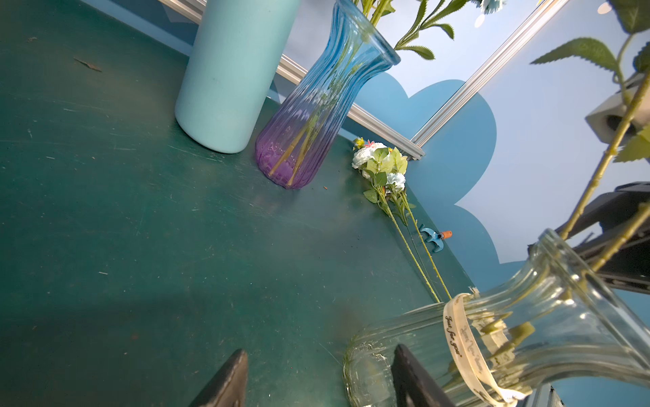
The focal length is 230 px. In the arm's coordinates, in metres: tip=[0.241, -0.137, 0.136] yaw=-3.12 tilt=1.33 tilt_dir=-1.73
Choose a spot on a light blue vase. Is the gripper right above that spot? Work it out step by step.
Light blue vase: pixel (242, 36)
Where the gripper would land: (222, 398)
Error right in the image ~ -0.101 m, ignoring height (the point only appears right of the landing spot because of the viewpoint)
Error up in the image ~ 0.242 m
Image right, in the arm's axes = (cos(yaw), sin(yaw)) = (cos(-3.12), sin(-3.12)) = (-1.000, -0.022)
Image up, in the arm's axes = (-sin(yaw), cos(yaw)) = (0.022, -1.000)
Move = error right * image right + error up * image up = -0.101 * (-1.000, -0.022) + 0.242 * (0.022, -1.000) = (0.106, -0.240) m
New position = tip + move = (0.241, -0.137) + (0.106, -0.240) = (0.347, -0.377) m
Distance to move = sqrt(0.106**2 + (-0.240)**2) = 0.262 m
Lined up (within 0.02 m)? 0.262 >= 0.02, so no
